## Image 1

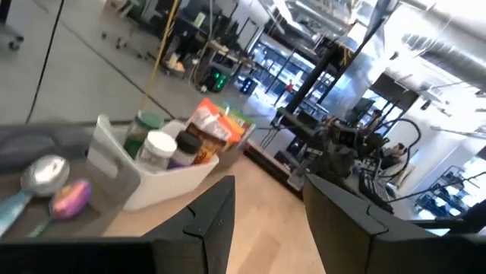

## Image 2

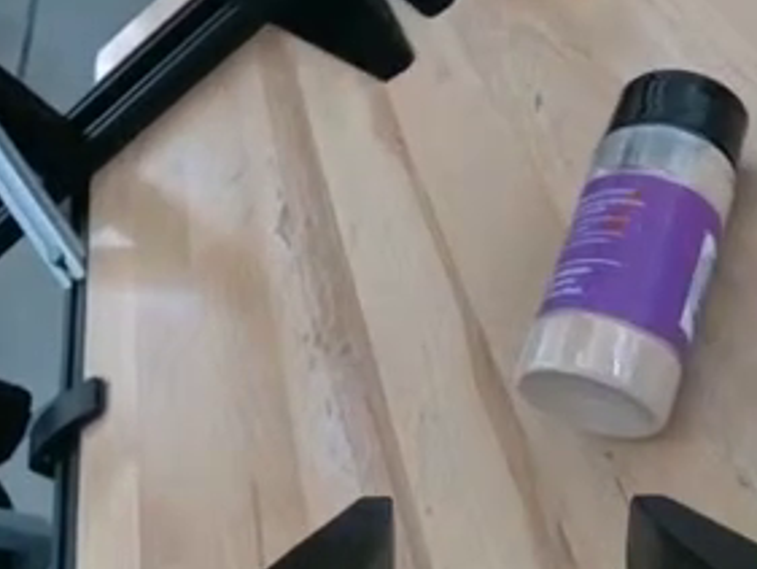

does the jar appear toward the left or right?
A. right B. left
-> A.
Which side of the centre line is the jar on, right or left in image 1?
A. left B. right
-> A.
